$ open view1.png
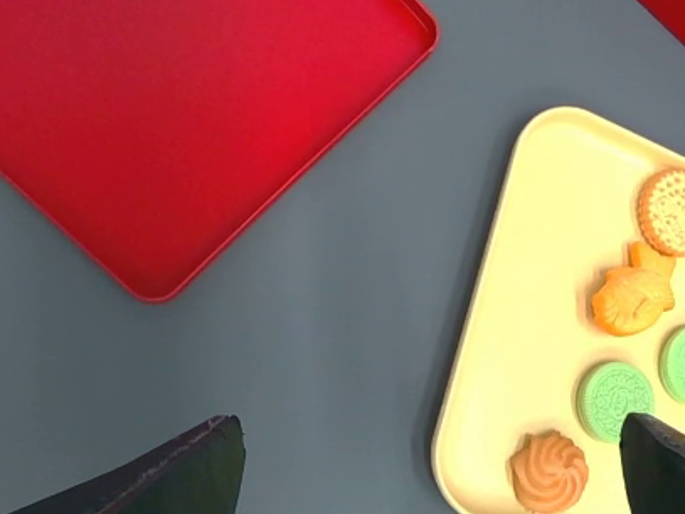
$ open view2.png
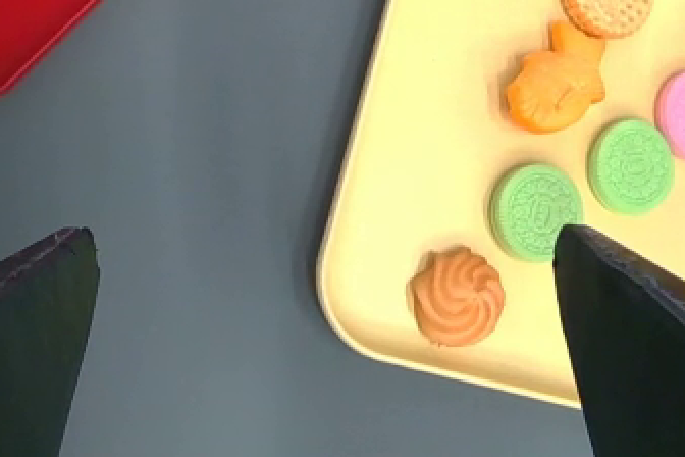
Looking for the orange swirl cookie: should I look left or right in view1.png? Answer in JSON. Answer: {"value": "right"}
